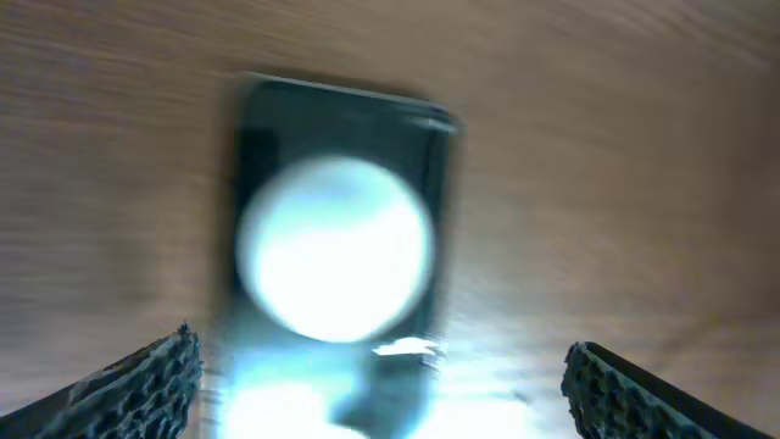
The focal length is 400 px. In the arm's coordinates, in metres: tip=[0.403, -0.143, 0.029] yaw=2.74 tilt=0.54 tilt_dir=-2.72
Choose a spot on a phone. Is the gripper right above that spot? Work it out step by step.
Phone: at (341, 120)
Going straight down, the gripper lands at: (350, 322)
Gap right in the picture: about -0.003 m
Gap up in the picture: about 0.062 m
Picture right, in the arm's axes = (cos(yaw), sin(yaw)) = (cos(2.74), sin(2.74)) = (-0.920, 0.391)
Picture up, in the arm's axes = (-sin(yaw), cos(yaw)) = (-0.391, -0.920)
Move = gap right * picture right + gap up * picture up = -0.003 * (-0.920, 0.391) + 0.062 * (-0.391, -0.920) = (-0.021, -0.058) m
Target = tip + move = (0.403, -0.143) + (-0.021, -0.058) = (0.382, -0.201) m
Length of the move = sqrt((-0.021)^2 + (-0.058)^2) = 0.062 m
Lined up (within 0.02 m)? 0.062 >= 0.02, so no
